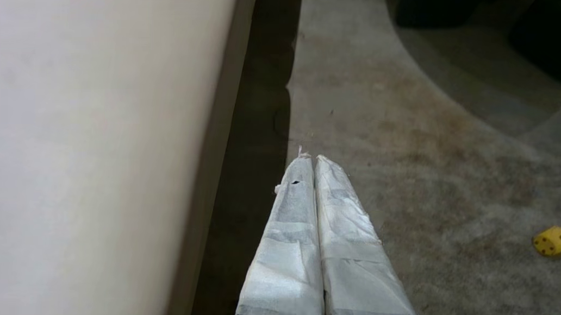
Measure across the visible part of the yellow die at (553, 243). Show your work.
Real size ≈ 6.1 cm
Opposite edges: (545, 229), (560, 255)
Size in pixels = √((560 - 545)² + (255 - 229)²) = 30 px
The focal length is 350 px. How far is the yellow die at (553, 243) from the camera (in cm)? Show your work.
Distance = focal length × real size / size in pixels = 350 × 6.1 / 30 = 71.2 cm
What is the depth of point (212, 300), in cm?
67.4
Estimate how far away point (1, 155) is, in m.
0.286
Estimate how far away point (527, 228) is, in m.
0.813
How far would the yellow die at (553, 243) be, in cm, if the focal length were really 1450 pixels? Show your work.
Distance = focal length × real size / size in pixels = 1450 × 6.1 / 30 = 294.8 cm
